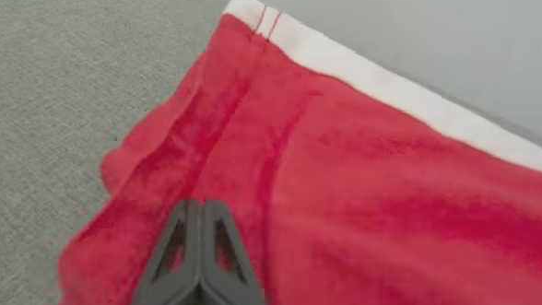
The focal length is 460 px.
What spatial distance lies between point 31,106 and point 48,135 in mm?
20

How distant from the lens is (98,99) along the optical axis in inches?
7.28

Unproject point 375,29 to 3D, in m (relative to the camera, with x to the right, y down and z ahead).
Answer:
(0.097, -0.115, 0.446)

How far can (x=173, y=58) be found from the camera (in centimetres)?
22.2

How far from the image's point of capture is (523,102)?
413 mm

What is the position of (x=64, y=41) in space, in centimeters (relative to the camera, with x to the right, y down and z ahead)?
(-10.1, -5.5, 21.2)

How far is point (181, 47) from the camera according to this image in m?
0.232

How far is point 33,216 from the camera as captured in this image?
0.454 feet

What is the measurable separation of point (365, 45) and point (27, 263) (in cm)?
39.3

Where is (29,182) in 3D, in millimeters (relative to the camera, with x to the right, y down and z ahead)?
(-83, 11, 147)

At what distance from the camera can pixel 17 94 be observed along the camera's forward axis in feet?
0.580

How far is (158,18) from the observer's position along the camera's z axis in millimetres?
251

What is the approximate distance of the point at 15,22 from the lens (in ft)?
0.707

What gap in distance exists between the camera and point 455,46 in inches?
16.45
